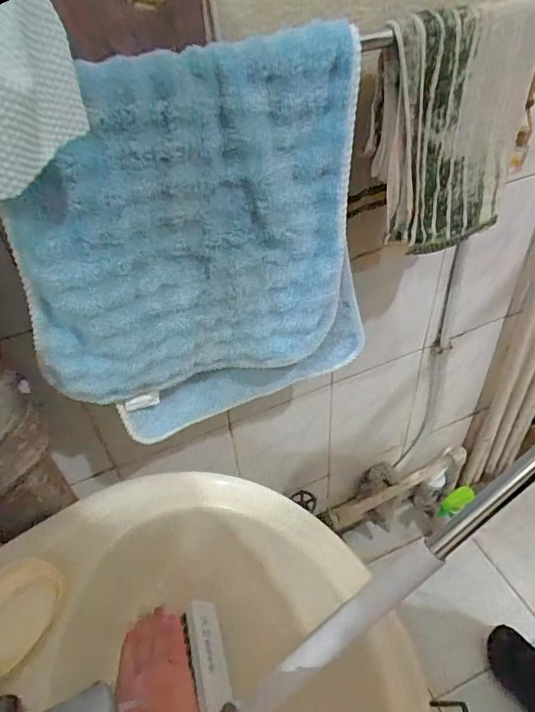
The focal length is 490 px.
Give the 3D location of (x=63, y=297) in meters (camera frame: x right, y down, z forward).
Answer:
(-0.171, -0.049, 0.405)

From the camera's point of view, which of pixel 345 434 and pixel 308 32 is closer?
pixel 308 32

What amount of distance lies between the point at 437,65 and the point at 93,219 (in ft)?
1.045

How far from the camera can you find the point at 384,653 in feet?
1.564

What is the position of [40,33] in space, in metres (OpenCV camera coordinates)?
(-0.119, -0.168, 0.256)

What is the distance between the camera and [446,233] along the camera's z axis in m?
0.559

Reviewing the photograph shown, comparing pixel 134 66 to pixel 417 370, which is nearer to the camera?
pixel 134 66

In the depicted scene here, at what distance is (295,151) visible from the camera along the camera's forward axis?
0.431 metres

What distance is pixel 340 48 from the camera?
385 millimetres

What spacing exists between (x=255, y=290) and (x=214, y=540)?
29.7 centimetres

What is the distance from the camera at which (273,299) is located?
519 millimetres

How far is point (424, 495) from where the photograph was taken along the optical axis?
128.6 centimetres

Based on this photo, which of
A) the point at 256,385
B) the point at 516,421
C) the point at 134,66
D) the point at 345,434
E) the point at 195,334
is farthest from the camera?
the point at 516,421

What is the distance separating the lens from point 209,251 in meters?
0.454

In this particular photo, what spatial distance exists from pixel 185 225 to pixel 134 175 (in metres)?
0.061

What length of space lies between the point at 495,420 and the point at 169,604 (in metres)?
0.906

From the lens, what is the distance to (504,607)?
1.107 metres

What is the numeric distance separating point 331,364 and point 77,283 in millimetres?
355

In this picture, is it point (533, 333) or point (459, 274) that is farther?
point (533, 333)

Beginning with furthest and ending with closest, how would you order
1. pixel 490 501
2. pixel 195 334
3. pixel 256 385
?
pixel 256 385, pixel 195 334, pixel 490 501

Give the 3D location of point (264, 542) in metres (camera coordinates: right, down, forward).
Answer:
(-0.004, 0.218, 0.559)

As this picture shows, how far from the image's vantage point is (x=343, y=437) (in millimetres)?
1019

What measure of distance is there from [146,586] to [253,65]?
20.75 inches
